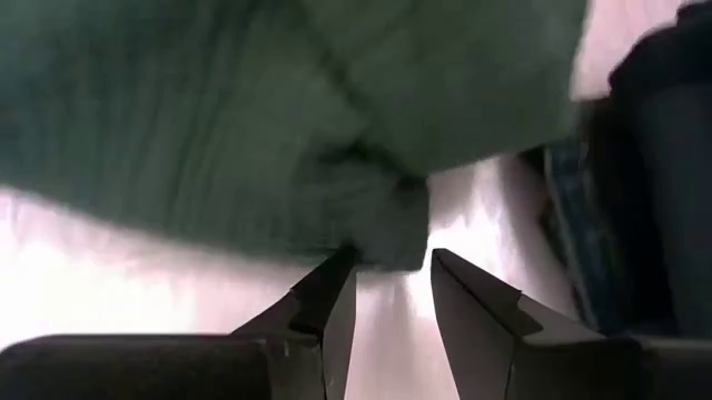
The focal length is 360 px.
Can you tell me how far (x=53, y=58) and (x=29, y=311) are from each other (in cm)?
9.8

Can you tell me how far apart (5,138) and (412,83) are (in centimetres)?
15.4

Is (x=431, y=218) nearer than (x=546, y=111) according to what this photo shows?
No

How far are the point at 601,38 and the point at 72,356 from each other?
0.788 ft

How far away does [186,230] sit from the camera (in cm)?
14.1

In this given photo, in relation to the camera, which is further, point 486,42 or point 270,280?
point 270,280

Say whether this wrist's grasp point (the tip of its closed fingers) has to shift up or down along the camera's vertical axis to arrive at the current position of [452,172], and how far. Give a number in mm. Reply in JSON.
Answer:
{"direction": "up", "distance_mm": 31}

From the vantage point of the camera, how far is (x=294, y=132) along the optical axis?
0.438 feet

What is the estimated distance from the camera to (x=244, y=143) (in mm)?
137

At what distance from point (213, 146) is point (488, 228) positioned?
0.117 meters

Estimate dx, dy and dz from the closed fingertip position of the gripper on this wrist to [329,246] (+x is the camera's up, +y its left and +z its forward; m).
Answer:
(0.002, 0.021, 0.023)

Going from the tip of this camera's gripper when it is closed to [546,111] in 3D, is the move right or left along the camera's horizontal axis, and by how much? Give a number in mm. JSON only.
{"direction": "right", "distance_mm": 47}

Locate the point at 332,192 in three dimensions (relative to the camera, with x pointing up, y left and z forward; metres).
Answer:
(0.003, 0.009, 0.134)

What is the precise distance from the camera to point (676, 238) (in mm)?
106

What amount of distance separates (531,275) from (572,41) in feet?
0.292

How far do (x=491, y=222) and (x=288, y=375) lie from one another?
135 mm

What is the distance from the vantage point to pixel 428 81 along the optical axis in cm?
10.9

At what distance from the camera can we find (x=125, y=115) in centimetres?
14.1

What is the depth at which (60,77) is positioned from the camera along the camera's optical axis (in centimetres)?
13.9

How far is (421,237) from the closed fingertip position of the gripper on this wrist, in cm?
3.3

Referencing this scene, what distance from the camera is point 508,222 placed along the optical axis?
0.502 ft

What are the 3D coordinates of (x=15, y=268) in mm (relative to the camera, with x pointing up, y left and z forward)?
(-26, 134, 139)

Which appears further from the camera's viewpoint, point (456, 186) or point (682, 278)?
point (456, 186)

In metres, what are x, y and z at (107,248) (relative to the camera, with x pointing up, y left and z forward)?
(-0.019, 0.100, 0.143)

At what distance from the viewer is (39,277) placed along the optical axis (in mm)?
138
